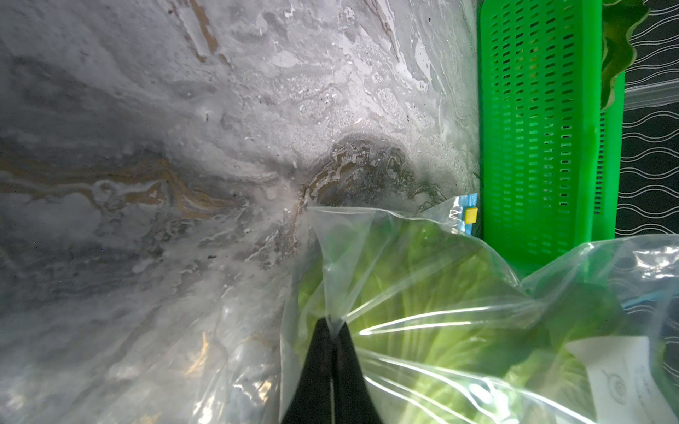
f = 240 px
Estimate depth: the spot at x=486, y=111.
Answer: About 10.8 inches.
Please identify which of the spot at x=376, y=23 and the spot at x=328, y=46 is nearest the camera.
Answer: The spot at x=328, y=46.
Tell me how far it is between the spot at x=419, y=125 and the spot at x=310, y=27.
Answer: About 4.8 inches.
